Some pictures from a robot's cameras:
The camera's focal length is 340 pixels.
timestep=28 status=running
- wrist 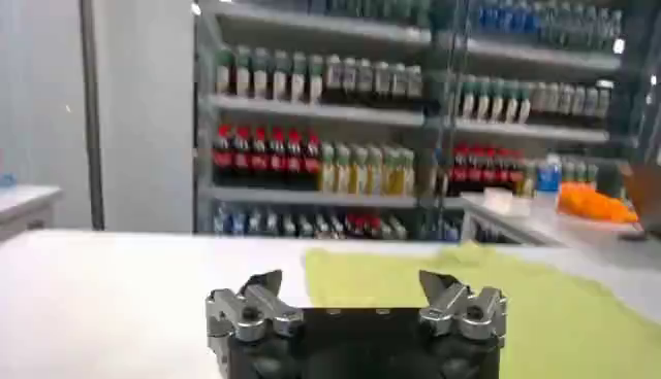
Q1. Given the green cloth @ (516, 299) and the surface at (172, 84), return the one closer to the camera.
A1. green cloth @ (516, 299)

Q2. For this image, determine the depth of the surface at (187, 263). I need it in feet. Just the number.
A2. 1.9

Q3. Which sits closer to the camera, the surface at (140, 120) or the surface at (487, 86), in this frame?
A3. surface at (487, 86)

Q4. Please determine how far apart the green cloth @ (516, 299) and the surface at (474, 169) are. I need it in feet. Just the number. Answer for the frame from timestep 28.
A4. 3.6

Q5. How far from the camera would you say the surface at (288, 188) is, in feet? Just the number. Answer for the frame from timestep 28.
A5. 4.6

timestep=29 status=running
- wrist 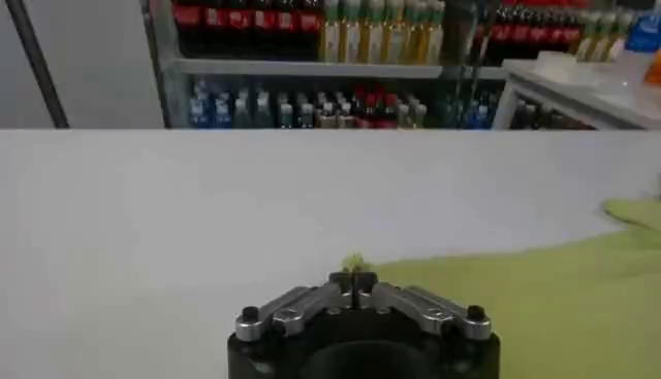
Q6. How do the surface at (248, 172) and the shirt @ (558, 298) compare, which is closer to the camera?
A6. shirt @ (558, 298)

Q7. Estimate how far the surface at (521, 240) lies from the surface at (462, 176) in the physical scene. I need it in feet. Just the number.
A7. 0.4

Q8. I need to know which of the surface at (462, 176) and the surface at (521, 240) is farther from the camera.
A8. surface at (462, 176)

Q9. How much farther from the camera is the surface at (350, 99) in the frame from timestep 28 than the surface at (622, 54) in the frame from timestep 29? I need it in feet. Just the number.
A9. 2.1

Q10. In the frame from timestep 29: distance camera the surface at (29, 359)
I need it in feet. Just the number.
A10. 0.6

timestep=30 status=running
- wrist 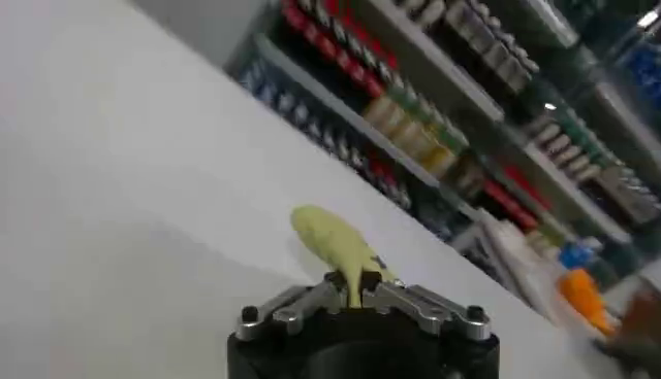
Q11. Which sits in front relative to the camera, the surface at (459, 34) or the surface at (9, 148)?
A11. surface at (9, 148)

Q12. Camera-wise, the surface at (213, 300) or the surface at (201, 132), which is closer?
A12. surface at (213, 300)

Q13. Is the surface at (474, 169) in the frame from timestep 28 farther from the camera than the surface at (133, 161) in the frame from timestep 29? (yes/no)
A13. yes

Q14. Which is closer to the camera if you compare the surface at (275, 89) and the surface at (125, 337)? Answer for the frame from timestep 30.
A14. surface at (125, 337)

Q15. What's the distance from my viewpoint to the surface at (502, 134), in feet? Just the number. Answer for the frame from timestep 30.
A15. 4.2

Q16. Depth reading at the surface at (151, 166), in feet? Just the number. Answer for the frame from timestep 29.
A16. 1.2

